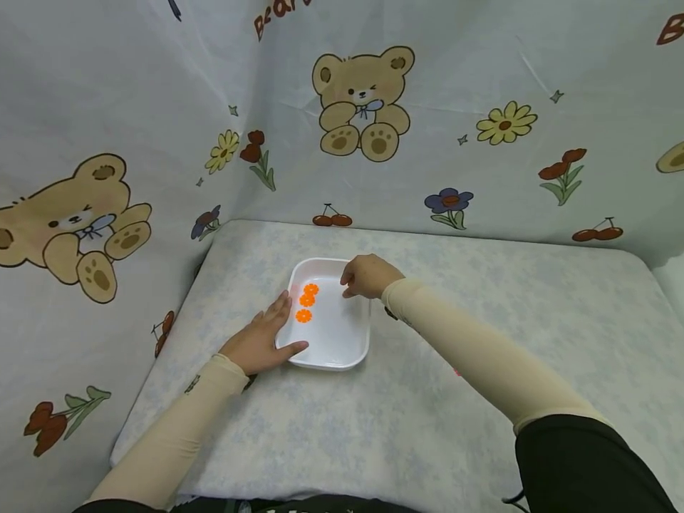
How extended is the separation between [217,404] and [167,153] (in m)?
0.388

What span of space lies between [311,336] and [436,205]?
0.415 meters

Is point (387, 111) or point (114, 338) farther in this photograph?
point (387, 111)

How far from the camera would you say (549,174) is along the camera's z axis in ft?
2.183

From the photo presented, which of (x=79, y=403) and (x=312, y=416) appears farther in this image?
(x=312, y=416)

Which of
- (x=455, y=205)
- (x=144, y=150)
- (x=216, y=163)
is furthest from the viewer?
(x=455, y=205)

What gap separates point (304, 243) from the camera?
81.7 cm

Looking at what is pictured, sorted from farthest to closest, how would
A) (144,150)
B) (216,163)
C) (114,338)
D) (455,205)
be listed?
(455,205) > (216,163) > (114,338) > (144,150)

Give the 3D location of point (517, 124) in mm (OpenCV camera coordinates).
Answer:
(288, -242, 565)

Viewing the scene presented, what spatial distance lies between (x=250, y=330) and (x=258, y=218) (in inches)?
15.40

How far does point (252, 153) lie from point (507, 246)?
0.635m

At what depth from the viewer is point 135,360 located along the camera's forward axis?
0.548 m

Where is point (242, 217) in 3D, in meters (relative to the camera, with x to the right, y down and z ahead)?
(-0.259, -0.112, 0.855)

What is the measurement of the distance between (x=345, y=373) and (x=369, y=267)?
229 millimetres

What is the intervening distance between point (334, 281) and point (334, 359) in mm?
209

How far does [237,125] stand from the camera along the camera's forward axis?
558 millimetres

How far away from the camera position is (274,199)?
788 mm

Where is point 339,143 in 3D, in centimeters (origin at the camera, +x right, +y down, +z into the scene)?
(-0.7, -24.7, 65.9)

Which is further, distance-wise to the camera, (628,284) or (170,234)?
(628,284)

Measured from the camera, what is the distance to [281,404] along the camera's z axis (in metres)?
0.567

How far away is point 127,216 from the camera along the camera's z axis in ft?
1.461

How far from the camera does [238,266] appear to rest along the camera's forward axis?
0.763 meters

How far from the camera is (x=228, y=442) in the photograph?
52.7 cm
